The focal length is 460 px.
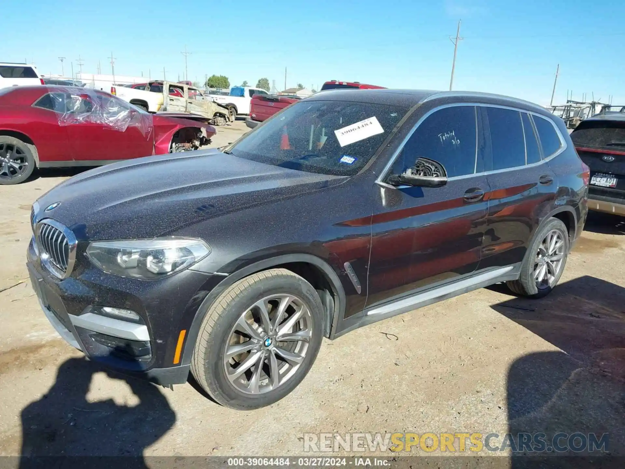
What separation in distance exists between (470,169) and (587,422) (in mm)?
1863

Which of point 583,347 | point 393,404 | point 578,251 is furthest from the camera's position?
point 578,251

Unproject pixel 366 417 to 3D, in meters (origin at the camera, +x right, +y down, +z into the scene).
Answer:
(0.32, 1.08, 2.74)

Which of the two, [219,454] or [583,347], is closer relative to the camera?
[219,454]

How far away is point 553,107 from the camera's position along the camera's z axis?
24.2m

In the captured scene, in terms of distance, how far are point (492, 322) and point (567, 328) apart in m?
0.63

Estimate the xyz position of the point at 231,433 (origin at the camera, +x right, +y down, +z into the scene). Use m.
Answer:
(-0.45, 1.10, 2.56)

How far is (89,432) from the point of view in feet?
8.15

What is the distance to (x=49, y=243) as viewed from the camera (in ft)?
8.66

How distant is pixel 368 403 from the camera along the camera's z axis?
2869 mm

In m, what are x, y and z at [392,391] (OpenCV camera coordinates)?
(0.52, 1.02, 3.01)

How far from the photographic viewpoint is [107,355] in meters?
2.41

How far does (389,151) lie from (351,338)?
4.87ft

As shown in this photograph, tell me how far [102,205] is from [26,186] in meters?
6.35

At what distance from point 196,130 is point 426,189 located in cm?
765

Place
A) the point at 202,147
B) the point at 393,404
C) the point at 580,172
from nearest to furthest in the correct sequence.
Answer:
the point at 393,404
the point at 580,172
the point at 202,147

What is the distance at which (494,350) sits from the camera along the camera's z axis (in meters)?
3.59

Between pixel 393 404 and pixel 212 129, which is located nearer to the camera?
pixel 393 404

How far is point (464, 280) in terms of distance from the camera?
3.74m

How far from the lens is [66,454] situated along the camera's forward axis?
2330mm

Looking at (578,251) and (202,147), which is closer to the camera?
(578,251)

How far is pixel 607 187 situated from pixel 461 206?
15.0 ft

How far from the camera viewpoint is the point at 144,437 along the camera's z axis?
2484 millimetres
